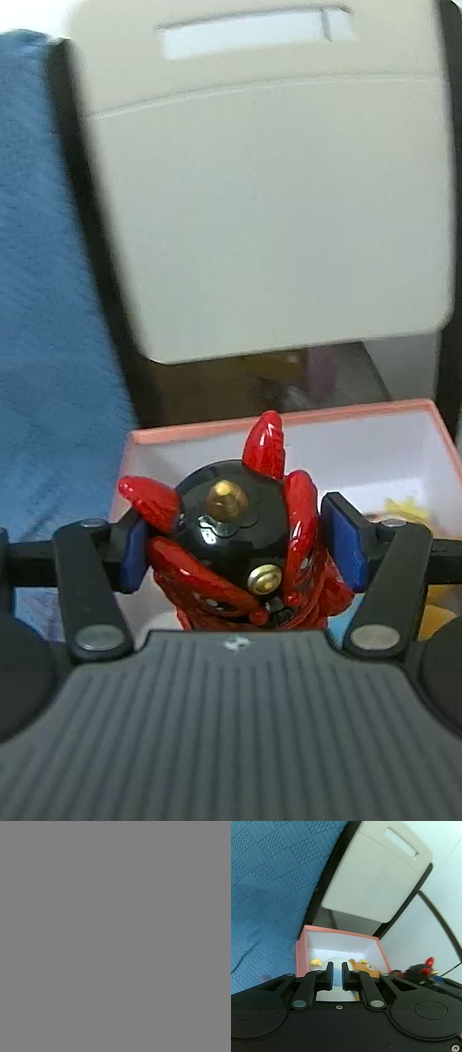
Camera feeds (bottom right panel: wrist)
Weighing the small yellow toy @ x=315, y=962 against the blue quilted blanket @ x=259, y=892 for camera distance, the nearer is the blue quilted blanket.
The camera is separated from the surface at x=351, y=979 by 4.0 inches.
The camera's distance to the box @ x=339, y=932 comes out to 18.3 inches.
